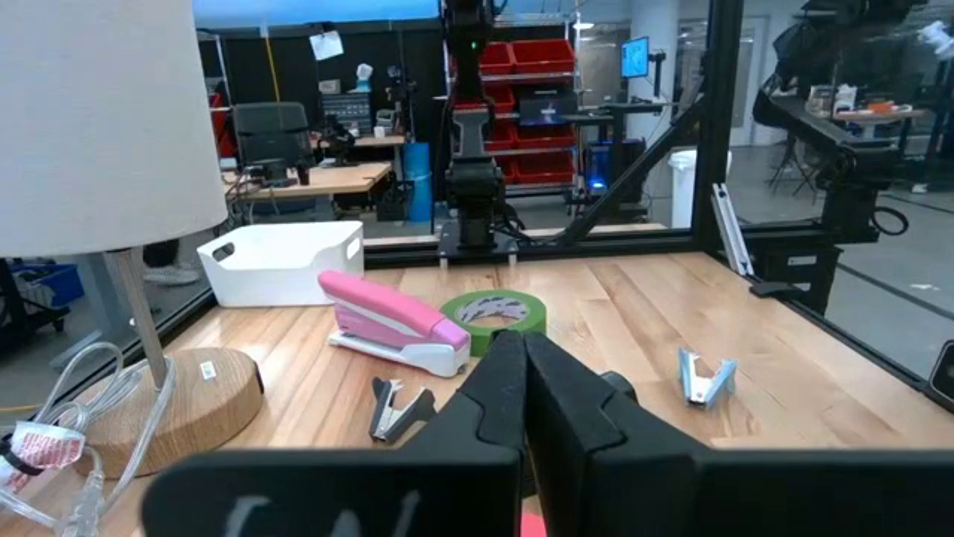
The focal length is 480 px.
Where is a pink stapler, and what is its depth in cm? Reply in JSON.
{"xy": [395, 328], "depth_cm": 47.3}
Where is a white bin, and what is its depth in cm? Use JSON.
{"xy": [254, 281], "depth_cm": 61.3}
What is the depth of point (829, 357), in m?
0.457
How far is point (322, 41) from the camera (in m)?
4.840
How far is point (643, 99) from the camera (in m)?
4.085
